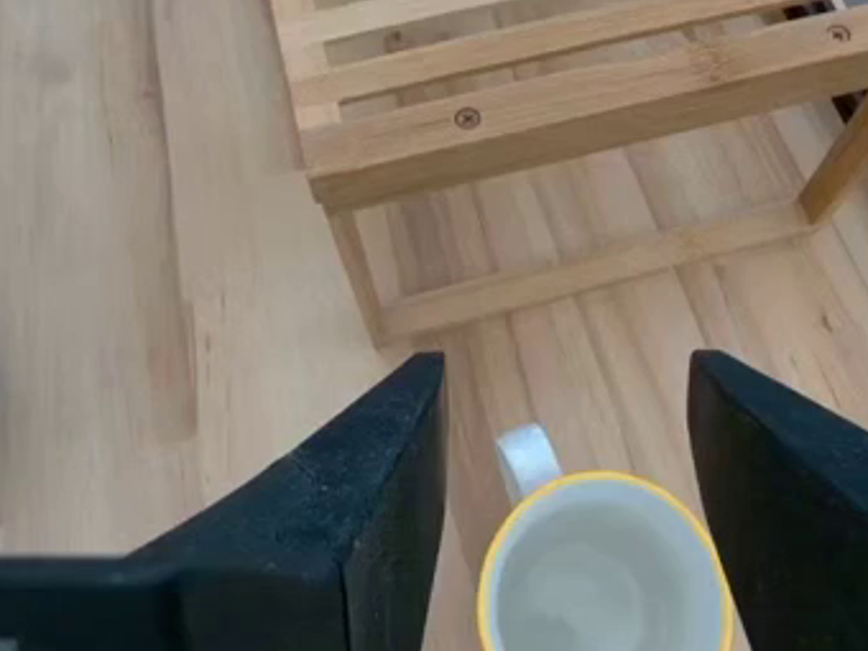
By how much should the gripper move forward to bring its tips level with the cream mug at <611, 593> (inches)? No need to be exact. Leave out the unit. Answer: 6
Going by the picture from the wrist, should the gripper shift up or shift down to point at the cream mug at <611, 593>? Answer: down
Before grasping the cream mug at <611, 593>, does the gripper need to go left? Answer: No.
